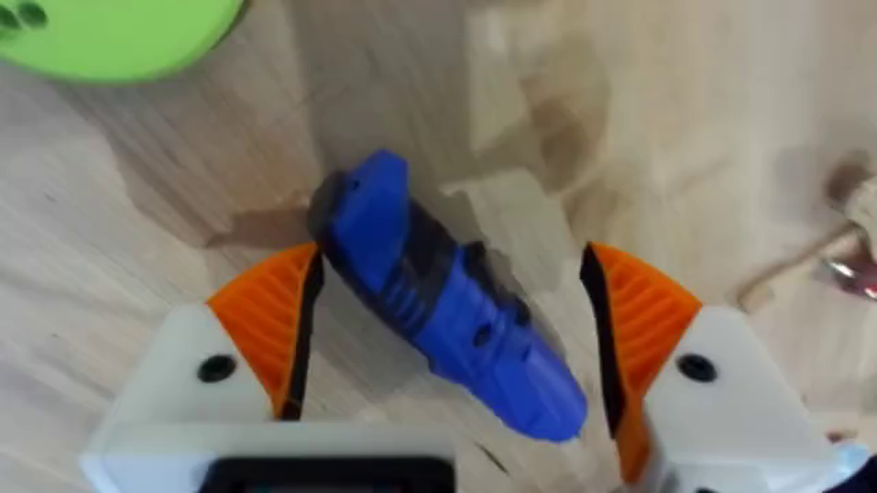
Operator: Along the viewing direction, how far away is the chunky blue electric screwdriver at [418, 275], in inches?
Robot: 7.4 inches.
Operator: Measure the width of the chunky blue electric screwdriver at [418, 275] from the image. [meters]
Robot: 0.046 meters.
